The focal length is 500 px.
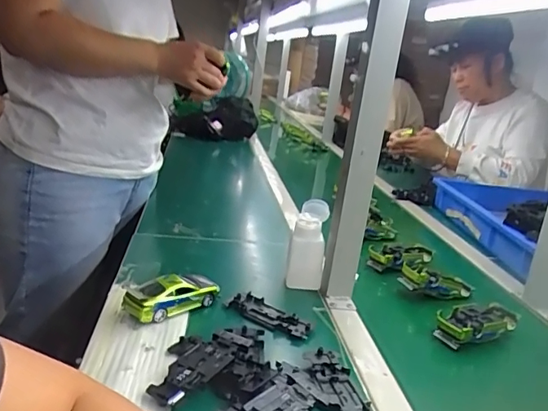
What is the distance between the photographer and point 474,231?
42.33 inches

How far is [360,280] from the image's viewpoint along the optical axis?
89.2 cm

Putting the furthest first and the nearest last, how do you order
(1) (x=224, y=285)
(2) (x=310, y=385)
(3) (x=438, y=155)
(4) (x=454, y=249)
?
(3) (x=438, y=155) > (4) (x=454, y=249) > (1) (x=224, y=285) > (2) (x=310, y=385)

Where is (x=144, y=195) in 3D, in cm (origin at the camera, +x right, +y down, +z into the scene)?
(-28.2, -2.2, 108.2)

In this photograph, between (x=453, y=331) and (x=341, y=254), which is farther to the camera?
(x=341, y=254)

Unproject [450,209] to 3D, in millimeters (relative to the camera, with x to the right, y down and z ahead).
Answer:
(416, 11, 1169)

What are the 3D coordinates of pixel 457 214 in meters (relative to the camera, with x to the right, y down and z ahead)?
(0.425, 0.020, 1.152)

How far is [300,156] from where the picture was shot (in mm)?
2111

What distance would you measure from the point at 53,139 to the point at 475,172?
42.44 inches

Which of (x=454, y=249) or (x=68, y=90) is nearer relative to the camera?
(x=68, y=90)

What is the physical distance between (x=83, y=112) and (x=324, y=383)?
2.110ft

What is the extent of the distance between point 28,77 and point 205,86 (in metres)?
0.322

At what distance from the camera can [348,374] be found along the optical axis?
0.544 meters

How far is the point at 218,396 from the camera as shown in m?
0.487

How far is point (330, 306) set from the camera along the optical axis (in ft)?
2.331

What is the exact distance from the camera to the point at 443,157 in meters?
1.472

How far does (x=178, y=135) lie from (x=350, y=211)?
1.341m

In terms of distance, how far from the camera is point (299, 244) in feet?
2.404

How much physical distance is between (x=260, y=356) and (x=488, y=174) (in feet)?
3.526

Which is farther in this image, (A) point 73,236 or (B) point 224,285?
(A) point 73,236

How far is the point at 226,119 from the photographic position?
2.050 meters

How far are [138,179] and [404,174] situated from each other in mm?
1083

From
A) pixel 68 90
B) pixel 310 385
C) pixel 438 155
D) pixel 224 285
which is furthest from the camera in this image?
pixel 438 155
